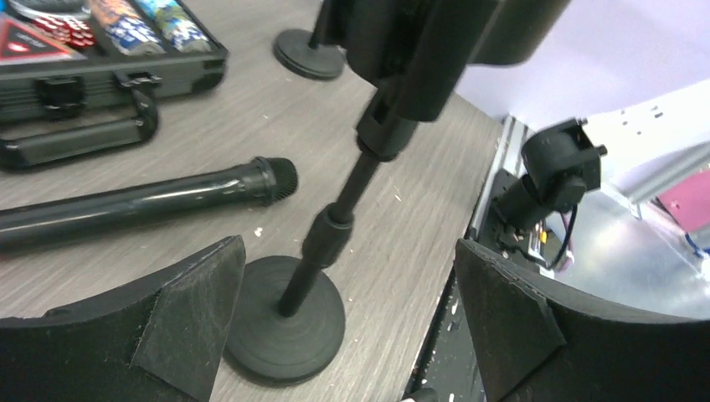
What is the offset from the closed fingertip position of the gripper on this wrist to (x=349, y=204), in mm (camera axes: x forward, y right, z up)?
(39, 0, 17)

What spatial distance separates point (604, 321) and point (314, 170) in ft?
1.261

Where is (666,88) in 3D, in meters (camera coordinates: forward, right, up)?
(0.603, 0.524, 0.191)

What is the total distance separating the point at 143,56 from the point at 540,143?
439 millimetres

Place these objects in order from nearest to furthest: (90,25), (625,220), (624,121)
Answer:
(90,25) → (624,121) → (625,220)

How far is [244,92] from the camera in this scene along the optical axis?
1.530 feet

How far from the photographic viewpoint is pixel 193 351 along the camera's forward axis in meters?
0.103

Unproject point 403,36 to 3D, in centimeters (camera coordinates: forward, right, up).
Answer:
(9.7, 1.3, 4.5)

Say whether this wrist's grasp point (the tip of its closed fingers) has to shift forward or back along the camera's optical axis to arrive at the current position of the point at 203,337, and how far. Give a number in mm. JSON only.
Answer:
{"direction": "back", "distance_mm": 40}

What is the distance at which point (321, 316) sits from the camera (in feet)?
0.996

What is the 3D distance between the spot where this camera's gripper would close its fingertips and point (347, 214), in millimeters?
47

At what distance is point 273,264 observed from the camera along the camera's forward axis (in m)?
0.319

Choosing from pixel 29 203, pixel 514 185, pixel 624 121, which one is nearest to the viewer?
pixel 29 203

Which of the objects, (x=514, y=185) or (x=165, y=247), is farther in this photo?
(x=514, y=185)

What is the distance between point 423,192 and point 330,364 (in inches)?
10.28

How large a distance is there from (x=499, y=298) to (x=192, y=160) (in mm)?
347

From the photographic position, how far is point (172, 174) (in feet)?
1.156

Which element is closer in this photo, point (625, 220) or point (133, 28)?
point (133, 28)

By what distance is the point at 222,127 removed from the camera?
16.37 inches

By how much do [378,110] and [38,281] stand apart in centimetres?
27.9

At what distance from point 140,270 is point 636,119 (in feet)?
1.672

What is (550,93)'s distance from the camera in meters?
0.680

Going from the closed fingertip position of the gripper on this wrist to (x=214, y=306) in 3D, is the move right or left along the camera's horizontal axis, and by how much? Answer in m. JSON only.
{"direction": "left", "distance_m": 0.043}

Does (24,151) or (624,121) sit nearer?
(24,151)

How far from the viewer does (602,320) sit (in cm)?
6.3

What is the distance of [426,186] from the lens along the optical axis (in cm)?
49.5

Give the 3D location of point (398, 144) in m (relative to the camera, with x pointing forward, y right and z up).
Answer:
(0.147, 0.018, 0.023)
